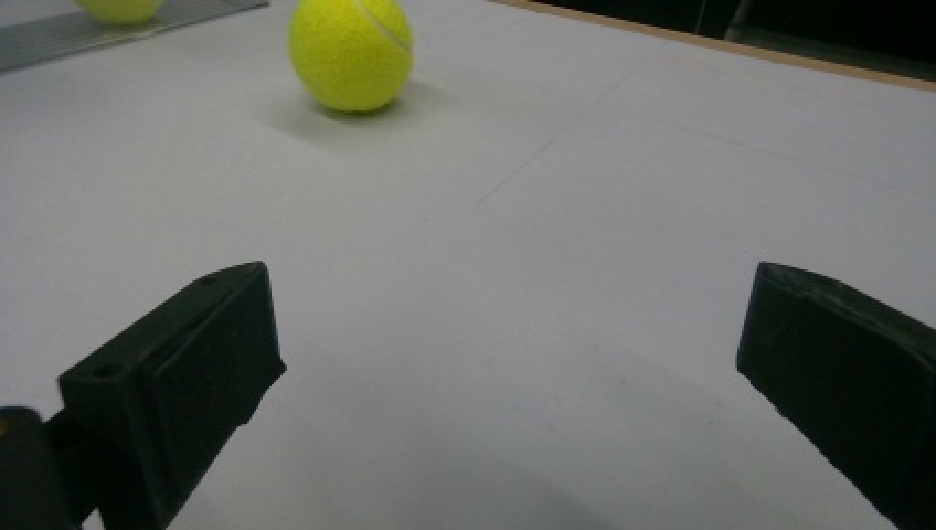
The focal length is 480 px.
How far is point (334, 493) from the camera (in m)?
0.120
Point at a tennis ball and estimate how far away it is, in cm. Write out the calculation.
Pixel: (349, 34)
Endpoints: (290, 56), (411, 56)
Size in the image = 411 − 290 = 121 px
Real size ≈ 6.1 cm
Distance = focal length × real size / size in the image = 480 × 6.1 / 121 = 24.2 cm
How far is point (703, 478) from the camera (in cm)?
12.5
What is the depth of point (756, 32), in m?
1.371
